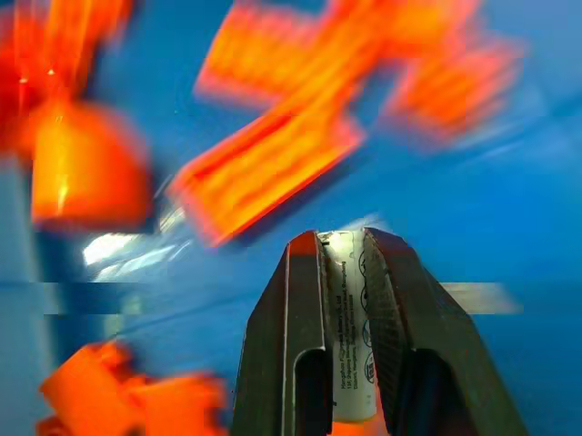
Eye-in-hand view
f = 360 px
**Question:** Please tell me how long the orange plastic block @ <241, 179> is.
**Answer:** 6.4 cm

